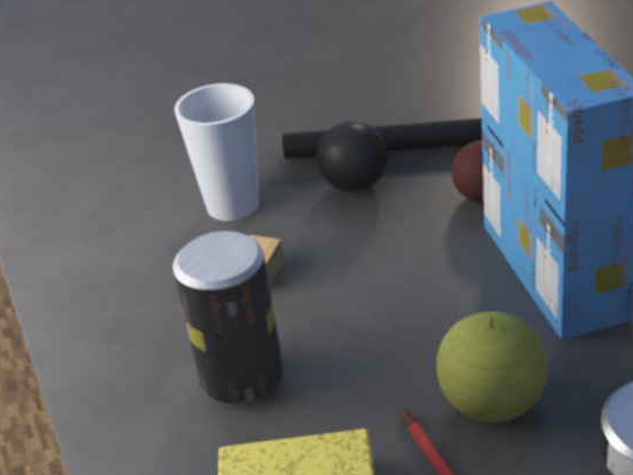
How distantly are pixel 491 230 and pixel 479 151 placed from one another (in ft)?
0.240

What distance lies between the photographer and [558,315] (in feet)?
2.889

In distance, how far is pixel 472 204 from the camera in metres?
1.043

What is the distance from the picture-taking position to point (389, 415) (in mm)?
845

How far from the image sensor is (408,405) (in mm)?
851

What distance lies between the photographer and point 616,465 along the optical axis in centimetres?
76.4

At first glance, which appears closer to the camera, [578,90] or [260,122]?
[578,90]

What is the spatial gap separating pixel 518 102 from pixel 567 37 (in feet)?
0.198

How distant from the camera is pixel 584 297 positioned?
0.868 metres

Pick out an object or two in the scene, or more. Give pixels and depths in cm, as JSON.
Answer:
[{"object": "cup", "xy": [222, 148], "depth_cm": 100.7}, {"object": "box", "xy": [562, 165], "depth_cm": 79.5}, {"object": "ball", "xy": [352, 156], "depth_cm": 103.5}, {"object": "can", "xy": [229, 316], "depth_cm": 81.4}]

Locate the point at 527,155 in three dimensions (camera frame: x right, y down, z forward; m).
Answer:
(0.161, -0.063, 0.859)

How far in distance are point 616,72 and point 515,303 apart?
221 millimetres

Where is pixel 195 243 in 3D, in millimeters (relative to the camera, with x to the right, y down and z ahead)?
(-88, 4, 836)

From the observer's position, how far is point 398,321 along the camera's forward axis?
927 mm

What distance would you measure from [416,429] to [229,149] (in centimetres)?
32.4

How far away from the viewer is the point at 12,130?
48.86 inches

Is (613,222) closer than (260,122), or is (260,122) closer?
(613,222)
